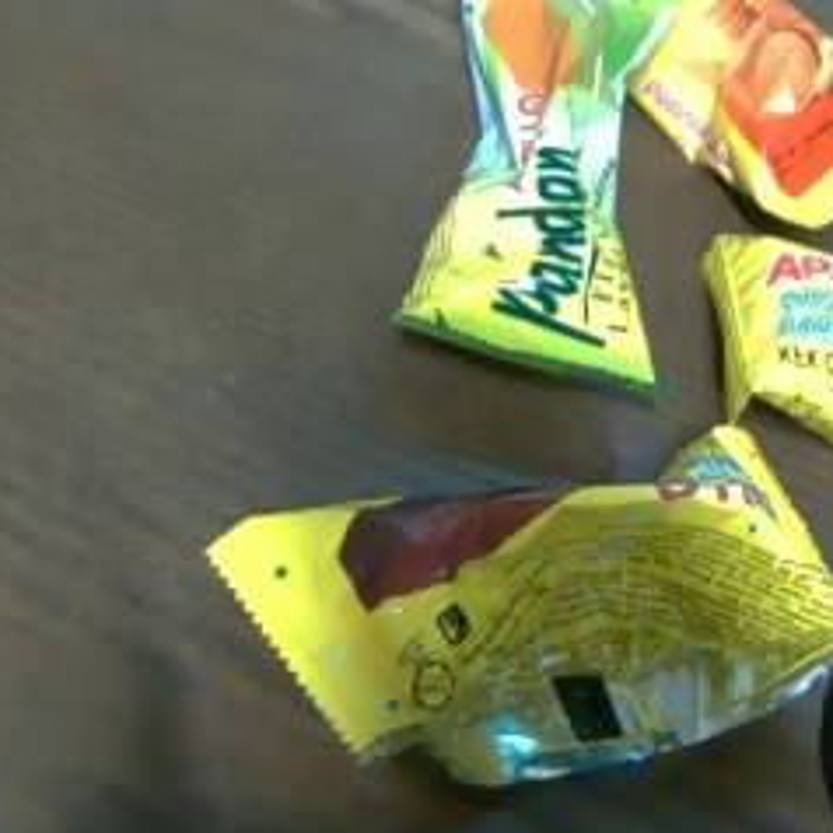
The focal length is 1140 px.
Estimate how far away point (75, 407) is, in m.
0.231
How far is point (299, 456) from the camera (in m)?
0.231
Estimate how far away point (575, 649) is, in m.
0.183
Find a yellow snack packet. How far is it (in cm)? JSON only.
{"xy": [551, 631], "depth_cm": 18.2}
